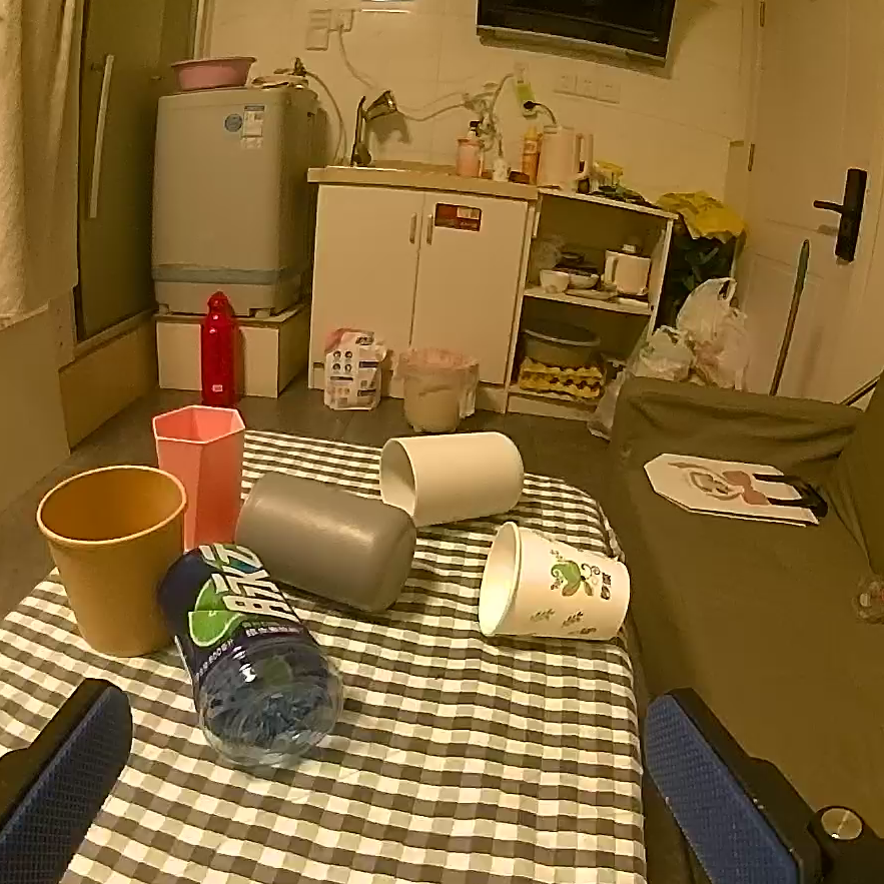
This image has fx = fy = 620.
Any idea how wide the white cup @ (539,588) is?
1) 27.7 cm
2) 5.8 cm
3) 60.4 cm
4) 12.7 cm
2) 5.8 cm
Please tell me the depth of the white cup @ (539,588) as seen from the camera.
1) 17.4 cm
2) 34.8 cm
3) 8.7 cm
2) 34.8 cm
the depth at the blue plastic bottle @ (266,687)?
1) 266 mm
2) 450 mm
1) 266 mm
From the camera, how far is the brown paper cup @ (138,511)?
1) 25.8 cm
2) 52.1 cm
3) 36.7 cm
3) 36.7 cm
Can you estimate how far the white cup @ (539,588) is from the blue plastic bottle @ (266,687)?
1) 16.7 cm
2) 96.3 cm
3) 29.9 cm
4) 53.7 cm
1) 16.7 cm
